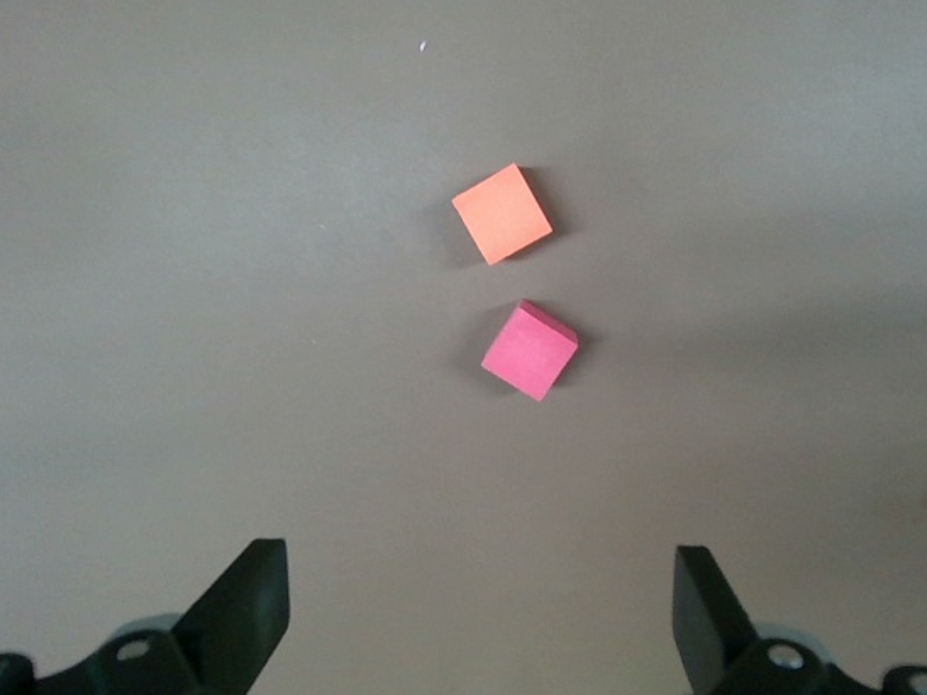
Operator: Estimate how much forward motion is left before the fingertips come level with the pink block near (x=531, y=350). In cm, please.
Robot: 39
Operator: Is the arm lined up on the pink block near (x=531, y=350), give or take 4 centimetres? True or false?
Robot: True
